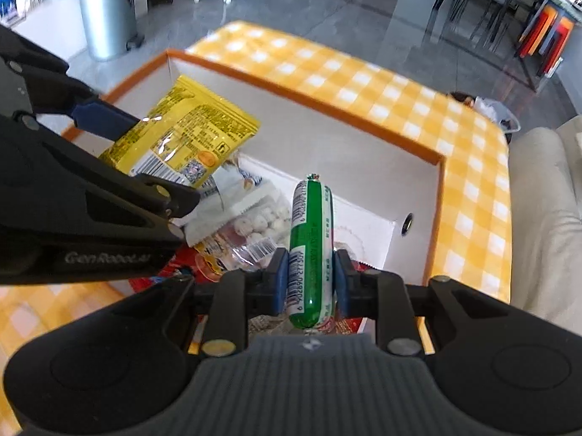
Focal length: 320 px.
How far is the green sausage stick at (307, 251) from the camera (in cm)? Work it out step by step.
Physical size ≈ 2.0 cm
Endpoints: (289, 252), (333, 251)
Apparent size = √((333 - 289)² + (252 - 251)²) = 44 px
Distance from the camera = focal length · physical size / apparent size = 320 · 2.0 / 44 = 14.5 cm
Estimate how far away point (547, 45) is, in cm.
175.0
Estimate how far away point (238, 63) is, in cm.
47.0
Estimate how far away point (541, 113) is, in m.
1.56
